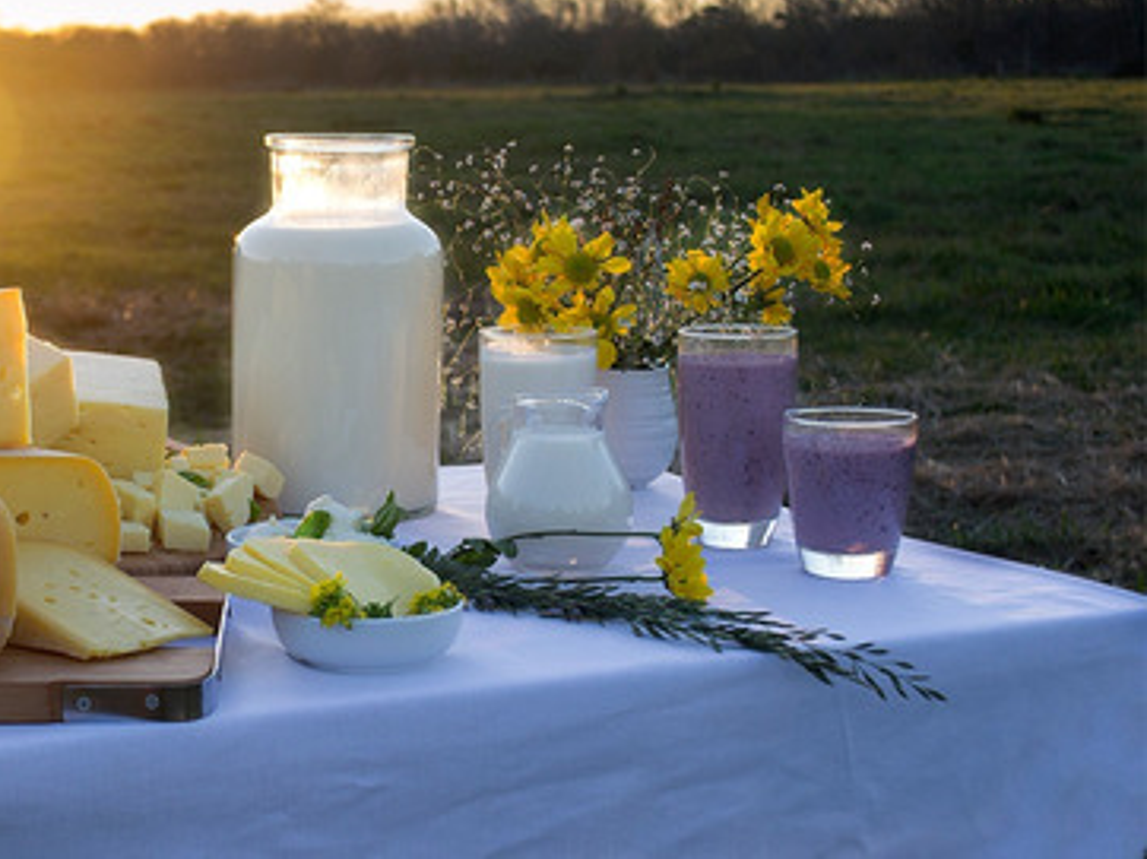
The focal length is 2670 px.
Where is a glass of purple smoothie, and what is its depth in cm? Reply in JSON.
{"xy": [736, 426], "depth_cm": 155.3}
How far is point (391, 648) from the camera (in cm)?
129.4
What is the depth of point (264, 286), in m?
1.608
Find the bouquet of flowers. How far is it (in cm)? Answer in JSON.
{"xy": [641, 251], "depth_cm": 177.3}
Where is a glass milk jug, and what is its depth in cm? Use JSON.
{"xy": [340, 324], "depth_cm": 159.2}
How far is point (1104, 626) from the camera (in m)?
1.445
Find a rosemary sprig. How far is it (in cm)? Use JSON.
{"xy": [673, 622], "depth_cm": 136.7}
